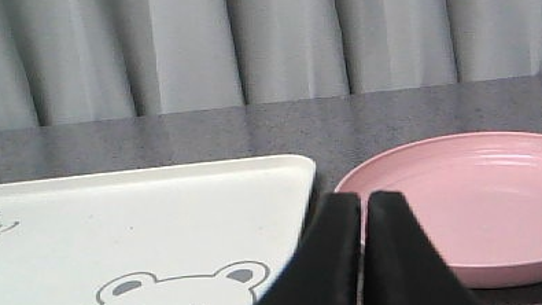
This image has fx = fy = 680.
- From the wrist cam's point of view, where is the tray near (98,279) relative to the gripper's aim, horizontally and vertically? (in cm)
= left: 16.7 / down: 20.9
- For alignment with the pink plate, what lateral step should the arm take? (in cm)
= right: 10.7
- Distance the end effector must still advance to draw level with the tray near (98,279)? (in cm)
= 26.1
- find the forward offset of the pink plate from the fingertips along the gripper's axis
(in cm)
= 29.1
